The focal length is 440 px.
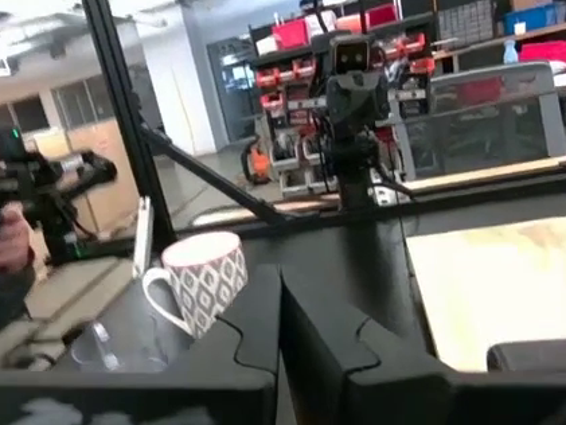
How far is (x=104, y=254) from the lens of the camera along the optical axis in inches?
33.30

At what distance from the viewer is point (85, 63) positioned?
402.8 centimetres

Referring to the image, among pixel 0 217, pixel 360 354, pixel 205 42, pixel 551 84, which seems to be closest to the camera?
pixel 360 354

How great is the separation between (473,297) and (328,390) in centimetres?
34.9

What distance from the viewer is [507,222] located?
0.615m

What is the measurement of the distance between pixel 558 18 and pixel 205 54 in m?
3.232

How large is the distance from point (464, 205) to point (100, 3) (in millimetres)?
675

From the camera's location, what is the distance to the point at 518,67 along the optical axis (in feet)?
3.911

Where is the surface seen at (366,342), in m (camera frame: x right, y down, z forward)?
(0.012, 0.020, 0.068)

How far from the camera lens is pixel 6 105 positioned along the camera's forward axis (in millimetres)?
3833

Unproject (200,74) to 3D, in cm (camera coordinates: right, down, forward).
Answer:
(-92.8, -154.8, 479.8)

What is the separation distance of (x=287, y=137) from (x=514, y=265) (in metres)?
1.998

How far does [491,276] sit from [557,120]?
100.1 cm

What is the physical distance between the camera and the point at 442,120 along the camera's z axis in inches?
52.61

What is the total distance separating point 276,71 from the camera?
87.94 inches

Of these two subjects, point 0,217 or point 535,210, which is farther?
point 535,210

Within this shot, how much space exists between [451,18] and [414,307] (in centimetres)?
383.9

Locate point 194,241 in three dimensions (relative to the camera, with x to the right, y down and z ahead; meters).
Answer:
(-0.099, 0.032, 0.473)

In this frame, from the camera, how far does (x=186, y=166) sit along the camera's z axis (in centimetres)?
75.3

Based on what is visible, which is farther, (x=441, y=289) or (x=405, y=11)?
(x=405, y=11)

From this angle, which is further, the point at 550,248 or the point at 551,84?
the point at 551,84

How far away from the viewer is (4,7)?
3.867m

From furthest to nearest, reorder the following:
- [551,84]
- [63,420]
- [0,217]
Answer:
[551,84], [0,217], [63,420]
